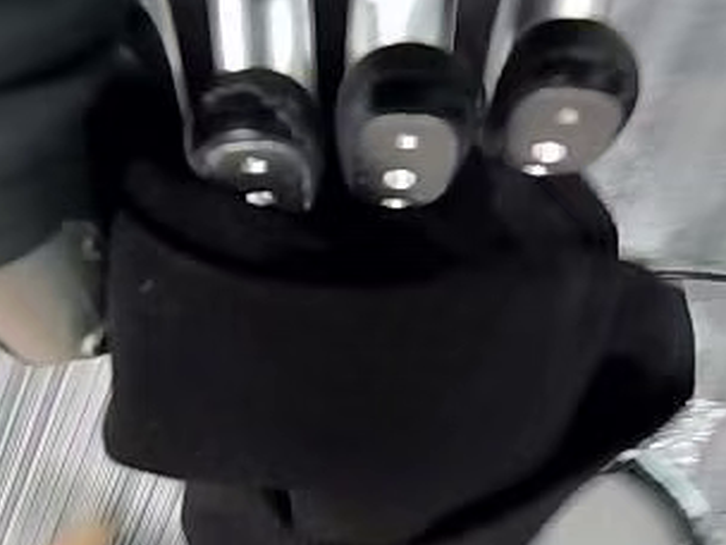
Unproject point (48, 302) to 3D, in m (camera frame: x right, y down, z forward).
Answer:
(-0.041, 0.004, 0.093)

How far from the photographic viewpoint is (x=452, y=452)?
115 millimetres

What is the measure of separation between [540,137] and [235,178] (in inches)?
1.59

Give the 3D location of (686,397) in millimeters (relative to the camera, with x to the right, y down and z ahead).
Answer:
(70, 27, 158)

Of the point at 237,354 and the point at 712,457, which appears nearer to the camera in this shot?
the point at 237,354

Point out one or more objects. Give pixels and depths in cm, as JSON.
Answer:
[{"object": "black cloth", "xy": [371, 383], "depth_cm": 10.3}]

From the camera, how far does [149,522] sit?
0.707 metres

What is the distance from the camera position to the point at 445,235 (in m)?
0.103

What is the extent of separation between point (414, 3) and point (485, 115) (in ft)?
0.062

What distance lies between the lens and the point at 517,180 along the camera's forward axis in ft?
0.370

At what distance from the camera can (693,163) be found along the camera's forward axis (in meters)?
0.599

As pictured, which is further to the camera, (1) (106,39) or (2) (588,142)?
(2) (588,142)

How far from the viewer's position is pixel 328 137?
99 millimetres

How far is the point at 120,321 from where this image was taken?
0.316ft

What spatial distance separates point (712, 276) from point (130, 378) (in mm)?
601

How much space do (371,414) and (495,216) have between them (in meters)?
0.035

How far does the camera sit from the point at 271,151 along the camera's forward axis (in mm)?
89
